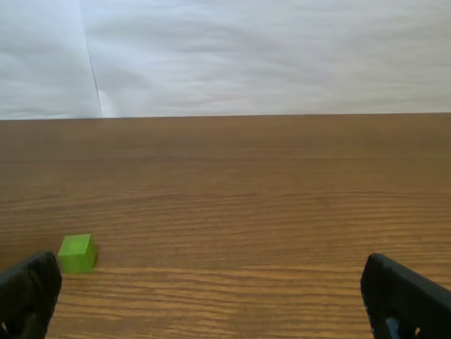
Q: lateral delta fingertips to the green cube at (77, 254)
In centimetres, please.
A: 12.8 centimetres left to line up with the green cube at (77, 254).
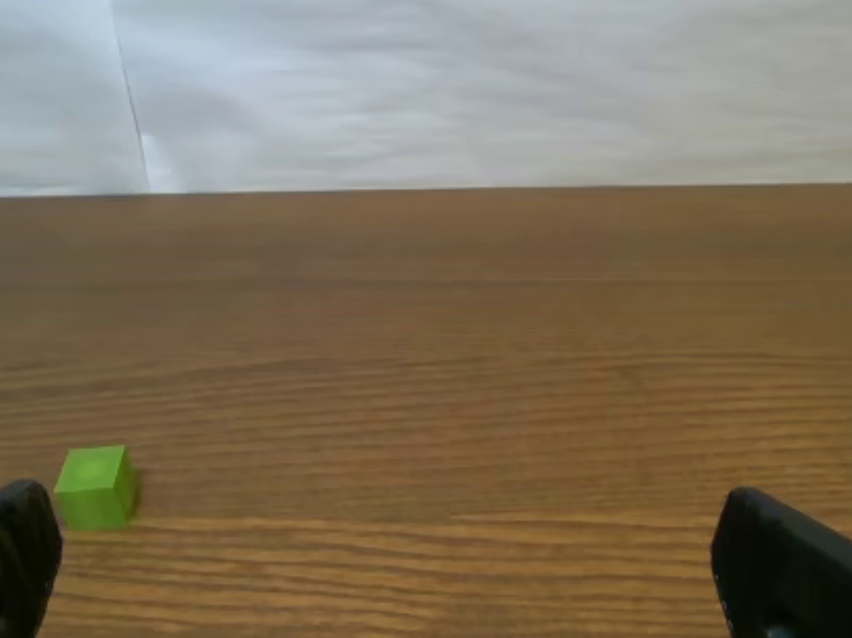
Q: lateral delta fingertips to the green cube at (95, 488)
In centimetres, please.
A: 12.8 centimetres left to line up with the green cube at (95, 488).
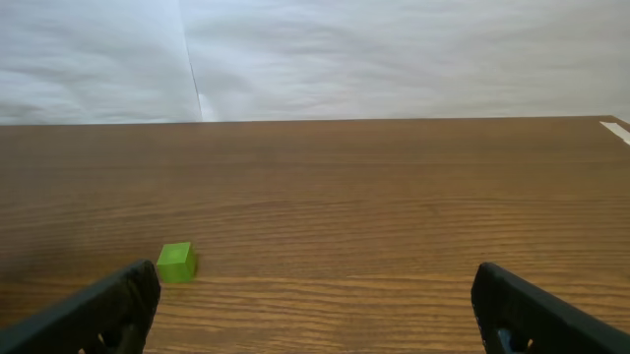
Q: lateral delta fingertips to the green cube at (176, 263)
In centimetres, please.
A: 12.8 centimetres left to line up with the green cube at (176, 263).
